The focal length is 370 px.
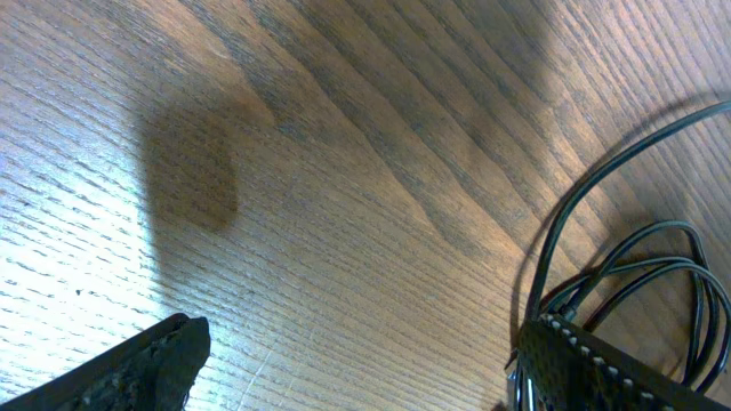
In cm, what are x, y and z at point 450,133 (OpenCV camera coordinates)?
(3.1, -2.8, 14.1)

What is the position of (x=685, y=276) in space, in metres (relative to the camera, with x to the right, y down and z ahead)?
(0.187, 0.042, 0.216)

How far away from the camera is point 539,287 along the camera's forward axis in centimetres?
17.4

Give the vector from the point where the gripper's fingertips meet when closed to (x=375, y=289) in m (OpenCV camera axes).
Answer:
(0.004, -0.001, 0.051)

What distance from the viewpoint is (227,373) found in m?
0.134

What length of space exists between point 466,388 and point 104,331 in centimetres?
15.2

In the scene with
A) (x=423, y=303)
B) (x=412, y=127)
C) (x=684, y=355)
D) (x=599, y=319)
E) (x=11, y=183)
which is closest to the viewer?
(x=11, y=183)

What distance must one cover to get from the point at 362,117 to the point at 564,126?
9.2 centimetres

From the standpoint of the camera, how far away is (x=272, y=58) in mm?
114

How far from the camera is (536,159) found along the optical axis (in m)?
0.158

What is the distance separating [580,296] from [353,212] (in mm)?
126

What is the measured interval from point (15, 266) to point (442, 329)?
0.150 meters

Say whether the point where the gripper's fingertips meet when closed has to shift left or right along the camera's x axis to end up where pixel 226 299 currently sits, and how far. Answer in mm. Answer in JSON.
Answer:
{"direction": "left", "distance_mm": 48}

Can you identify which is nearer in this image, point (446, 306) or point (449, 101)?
point (449, 101)

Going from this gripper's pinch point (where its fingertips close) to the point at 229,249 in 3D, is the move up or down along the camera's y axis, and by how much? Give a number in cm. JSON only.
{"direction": "up", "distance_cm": 1.9}

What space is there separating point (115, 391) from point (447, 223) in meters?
0.117

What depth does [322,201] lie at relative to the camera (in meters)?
0.130

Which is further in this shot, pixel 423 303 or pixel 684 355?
pixel 684 355

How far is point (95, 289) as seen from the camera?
0.113 m

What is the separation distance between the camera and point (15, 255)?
0.340 feet

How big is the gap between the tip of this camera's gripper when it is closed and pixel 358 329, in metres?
0.056

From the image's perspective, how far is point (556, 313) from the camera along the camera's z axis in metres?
0.181

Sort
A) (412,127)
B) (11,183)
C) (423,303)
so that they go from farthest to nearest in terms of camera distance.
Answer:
(423,303) → (412,127) → (11,183)

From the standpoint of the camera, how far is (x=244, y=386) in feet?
0.452

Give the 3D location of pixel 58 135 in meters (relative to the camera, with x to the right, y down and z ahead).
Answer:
(-0.085, -0.019, 0.100)

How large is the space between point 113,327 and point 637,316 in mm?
254

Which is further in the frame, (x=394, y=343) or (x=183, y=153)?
(x=394, y=343)
